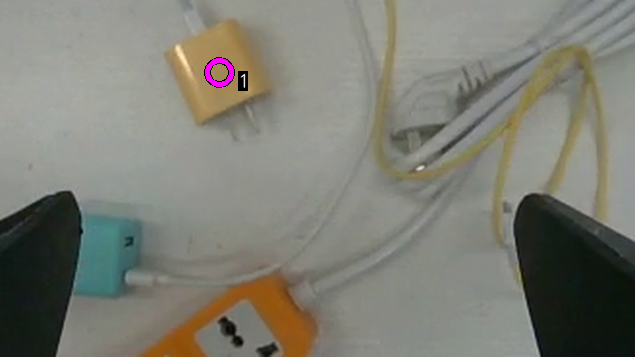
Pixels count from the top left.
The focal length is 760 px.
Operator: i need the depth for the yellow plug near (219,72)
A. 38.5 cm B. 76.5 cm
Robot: A.
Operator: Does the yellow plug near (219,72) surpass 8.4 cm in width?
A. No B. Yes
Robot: A.
